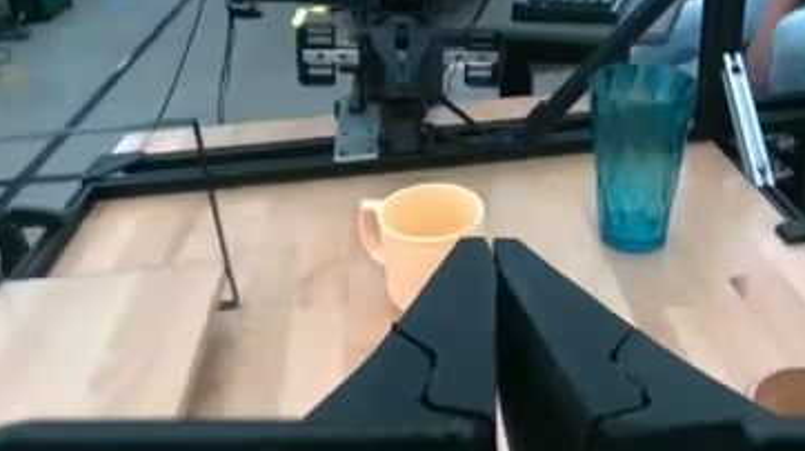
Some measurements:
Which way should the end effector shift to line up with the mug at pixel column 412, row 247, left or right? Confirmed: left.
What is the remaining forward travel for the fingers to reach the mug at pixel column 412, row 247? Something like 40 cm.
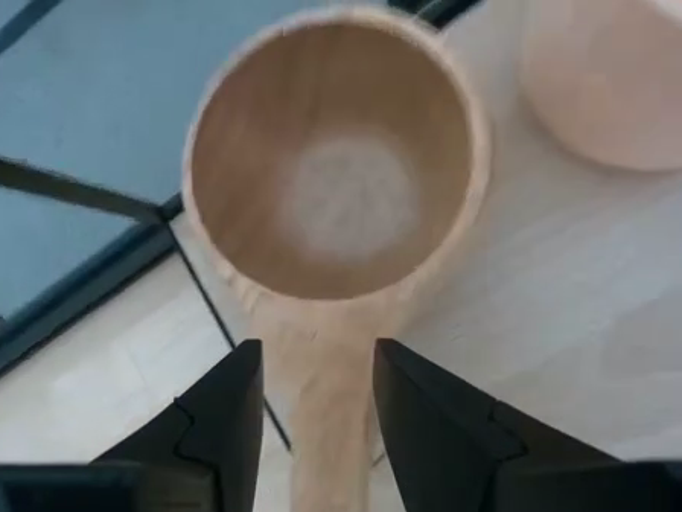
Which way should the end effector shift to line up with the tan handled mug at pixel column 337, row 160, left or right? Confirmed: right.
What is the remaining forward travel for the fingers to reach the tan handled mug at pixel column 337, row 160? Something like 9 cm.
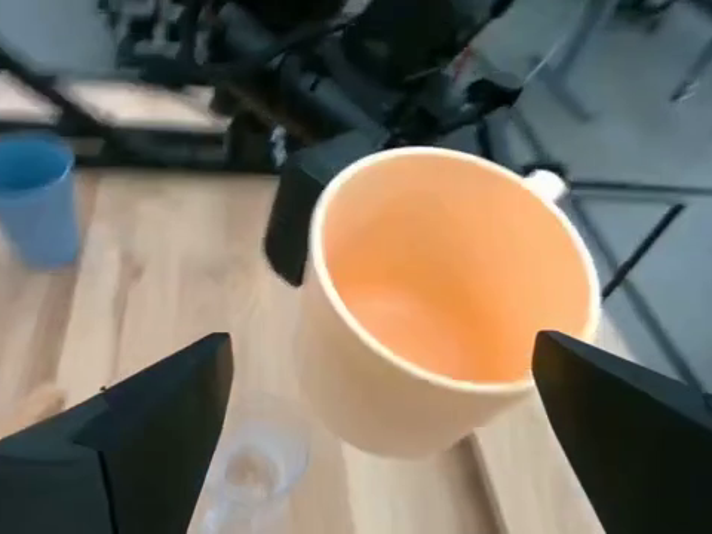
Which way should the end effector shift to line up with the blue cup at pixel column 18, row 165, left or right? Confirmed: left.
What is the remaining forward travel for the fingers to reach the blue cup at pixel column 18, row 165? Something like 33 cm.
